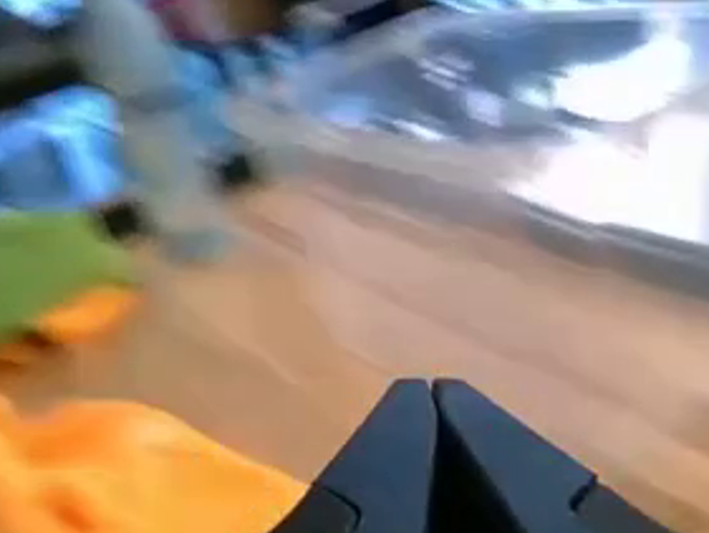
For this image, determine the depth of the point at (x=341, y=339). About 481 mm.
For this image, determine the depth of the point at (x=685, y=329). About 394 mm.
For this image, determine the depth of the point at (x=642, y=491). About 314 mm.
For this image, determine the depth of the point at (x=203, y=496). About 331 mm.
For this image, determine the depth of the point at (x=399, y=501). About 71 mm.
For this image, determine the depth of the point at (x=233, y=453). About 368 mm.
